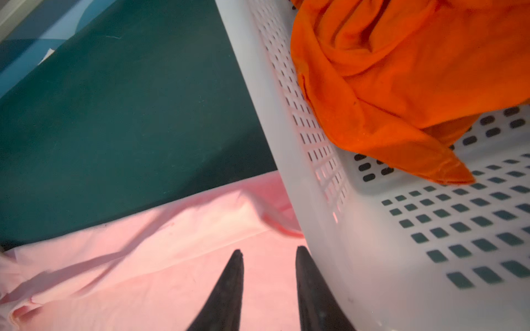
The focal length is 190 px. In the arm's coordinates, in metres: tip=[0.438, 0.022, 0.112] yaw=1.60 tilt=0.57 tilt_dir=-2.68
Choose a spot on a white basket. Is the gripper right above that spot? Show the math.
White basket: at (317, 256)
Going straight down, the gripper lands at: (288, 215)
Offset right in the image ≈ 0.026 m
Offset up in the image ≈ 0.011 m, ignoring height (the point only appears below the landing spot because of the viewpoint)
Image right, in the arm's axes = (cos(yaw), sin(yaw)) = (cos(1.60), sin(1.60)) = (-0.029, 1.000)
Image up, in the arm's axes = (-sin(yaw), cos(yaw)) = (-1.000, -0.029)
Move = offset right · image right + offset up · image up = 0.026 · (-0.029, 1.000) + 0.011 · (-1.000, -0.029) = (-0.012, 0.026) m
Target = tip + move = (0.438, 0.022) + (-0.012, 0.026) = (0.426, 0.048) m
Distance to move = √((-0.012)² + 0.026²) = 0.029 m
Lined up (within 0.02 m)? 0.029 ≥ 0.02, so no
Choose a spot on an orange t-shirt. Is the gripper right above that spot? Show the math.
Orange t-shirt: at (402, 72)
Going straight down, the gripper lands at: (288, 215)
Offset right in the image ≈ 0.088 m
Offset up in the image ≈ 0.108 m
Image right, in the arm's axes = (cos(yaw), sin(yaw)) = (cos(1.60), sin(1.60)) = (-0.029, 1.000)
Image up, in the arm's axes = (-sin(yaw), cos(yaw)) = (-1.000, -0.029)
Move = offset right · image right + offset up · image up = 0.088 · (-0.029, 1.000) + 0.108 · (-1.000, -0.029) = (-0.111, 0.085) m
Target = tip + move = (0.438, 0.022) + (-0.111, 0.085) = (0.327, 0.107) m
Distance to move = √((-0.111)² + 0.085²) = 0.140 m
Lined up (within 0.02 m)? 0.140 ≥ 0.02, so no
